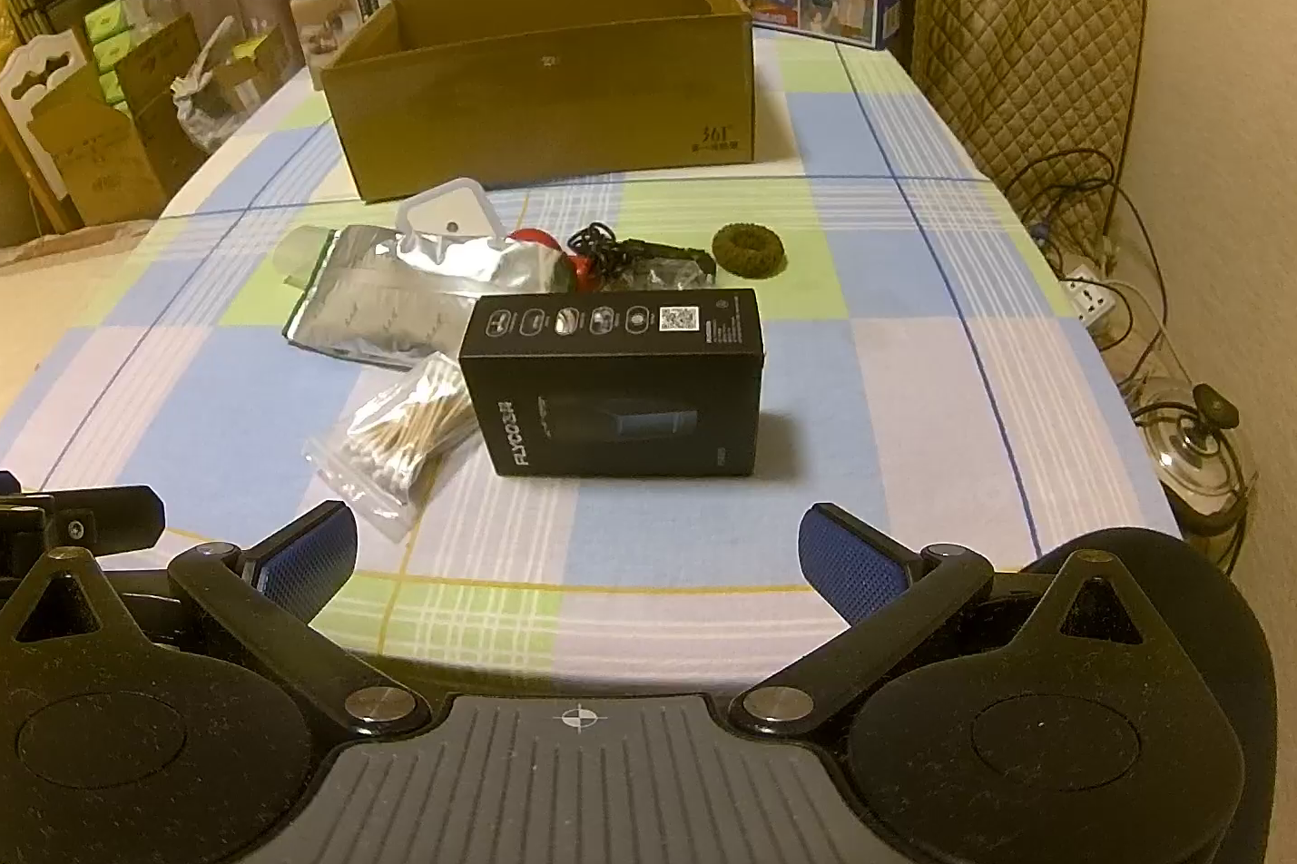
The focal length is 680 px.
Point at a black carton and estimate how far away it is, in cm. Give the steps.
Location: (626, 390)
Opposite edges: (467, 386), (762, 382)
Size in pixels = √((762 − 467)² + (386 − 382)²) = 295 px
Physical size ≈ 12.5 cm
Distance = focal length × physical size / size in pixels = 680 × 12.5 / 295 = 28.8 cm
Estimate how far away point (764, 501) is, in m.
0.301
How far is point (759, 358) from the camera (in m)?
0.263
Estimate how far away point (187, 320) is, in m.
0.469
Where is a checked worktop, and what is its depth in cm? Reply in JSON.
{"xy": [899, 372], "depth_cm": 34.6}
